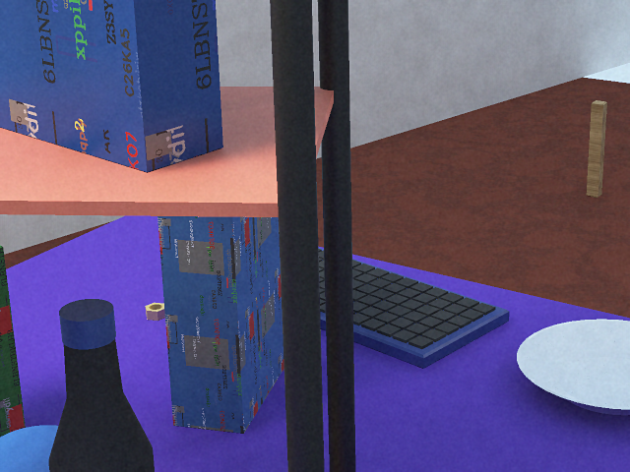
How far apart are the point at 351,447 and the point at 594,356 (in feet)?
1.104

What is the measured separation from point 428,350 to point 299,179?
22.62 inches

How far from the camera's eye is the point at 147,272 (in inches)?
53.82

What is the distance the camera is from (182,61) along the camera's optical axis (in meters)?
0.660

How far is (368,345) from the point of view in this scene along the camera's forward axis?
1.184 m

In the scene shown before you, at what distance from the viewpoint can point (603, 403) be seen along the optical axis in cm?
107.0

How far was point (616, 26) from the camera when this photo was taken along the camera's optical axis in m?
5.591

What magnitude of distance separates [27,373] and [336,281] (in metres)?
0.421

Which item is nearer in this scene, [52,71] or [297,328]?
[297,328]

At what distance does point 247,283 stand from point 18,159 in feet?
1.191

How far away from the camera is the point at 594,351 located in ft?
3.784

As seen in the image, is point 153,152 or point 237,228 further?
point 237,228

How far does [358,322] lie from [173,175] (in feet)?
1.858

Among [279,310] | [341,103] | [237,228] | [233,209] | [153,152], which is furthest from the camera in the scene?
[279,310]

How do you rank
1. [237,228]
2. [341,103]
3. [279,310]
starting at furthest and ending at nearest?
1. [279,310]
2. [237,228]
3. [341,103]

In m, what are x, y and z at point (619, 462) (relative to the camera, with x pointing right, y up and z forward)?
(0.236, -0.176, 0.991)

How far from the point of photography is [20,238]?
380.7cm

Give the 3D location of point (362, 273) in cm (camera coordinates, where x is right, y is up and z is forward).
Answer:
(4.9, -3.9, 130.9)

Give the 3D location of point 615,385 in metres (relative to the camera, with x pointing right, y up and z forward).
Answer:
(0.258, -0.129, 1.098)

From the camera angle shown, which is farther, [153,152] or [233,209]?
[153,152]

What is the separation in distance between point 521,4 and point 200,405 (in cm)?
429.9

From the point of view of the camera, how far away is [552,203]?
13.356 ft

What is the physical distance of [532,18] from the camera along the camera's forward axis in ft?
16.991
